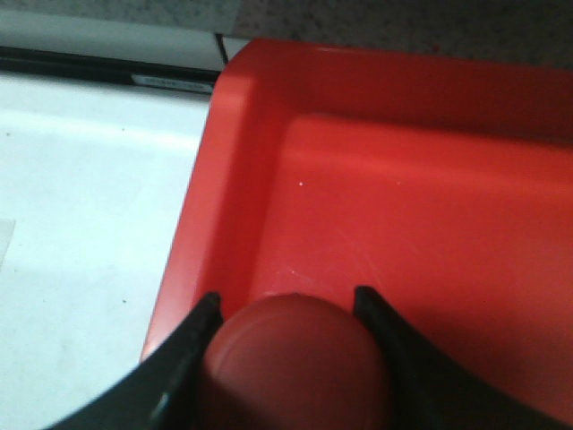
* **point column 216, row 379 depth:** 0.078 m
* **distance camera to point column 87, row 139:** 0.192 m
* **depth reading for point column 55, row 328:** 0.164 m
